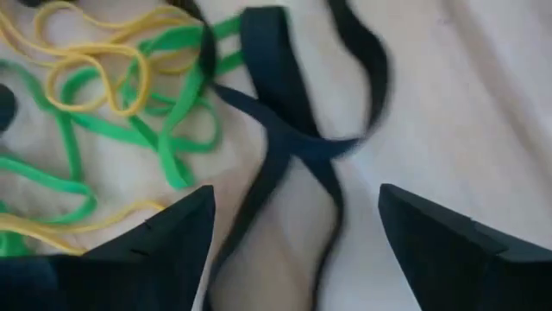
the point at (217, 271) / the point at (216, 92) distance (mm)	77
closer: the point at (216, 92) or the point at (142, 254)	point at (142, 254)
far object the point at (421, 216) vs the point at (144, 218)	point at (144, 218)
